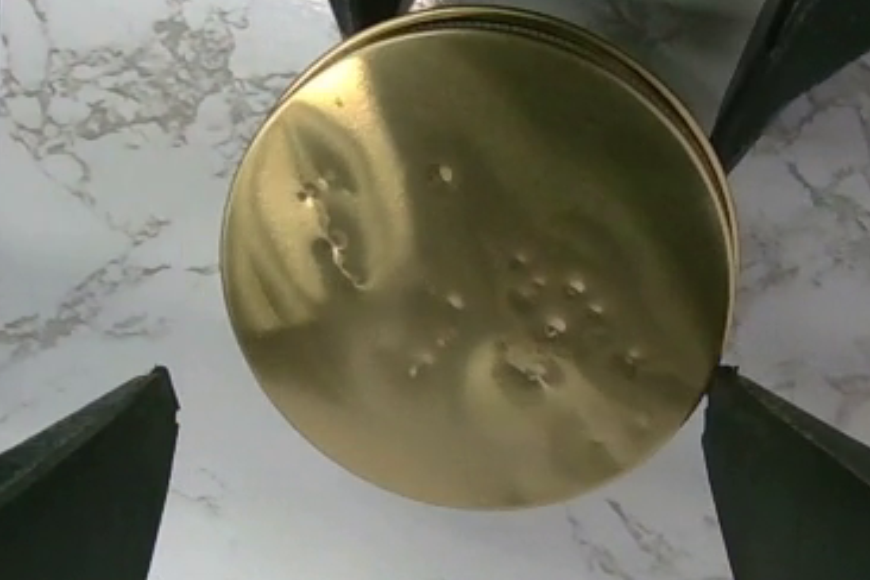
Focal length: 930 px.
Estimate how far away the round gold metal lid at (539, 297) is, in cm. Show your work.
Physical size ≈ 8.1 cm
Endpoints: (268, 117), (698, 403)
Size in the image = √((698 − 268)² + (403 − 117)²) = 516 px
Distance = focal length × physical size / size in the image = 930 × 8.1 / 516 = 14.6 cm
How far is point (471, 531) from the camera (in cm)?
24.9
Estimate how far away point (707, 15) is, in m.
0.191
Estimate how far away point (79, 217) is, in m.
0.236
